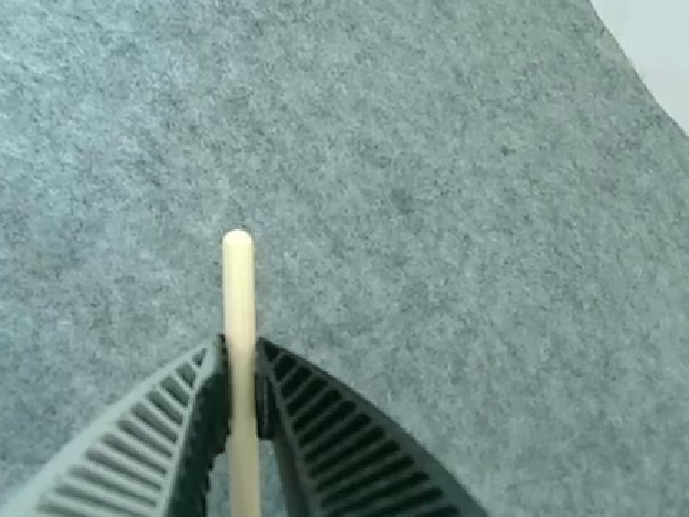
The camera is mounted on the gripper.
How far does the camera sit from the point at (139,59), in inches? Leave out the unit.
8
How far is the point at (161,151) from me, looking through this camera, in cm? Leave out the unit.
19
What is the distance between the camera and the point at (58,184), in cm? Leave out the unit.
17
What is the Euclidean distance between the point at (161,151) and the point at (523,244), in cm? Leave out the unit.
14
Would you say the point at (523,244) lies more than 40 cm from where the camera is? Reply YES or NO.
NO.
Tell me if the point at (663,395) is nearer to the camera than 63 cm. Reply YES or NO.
YES.
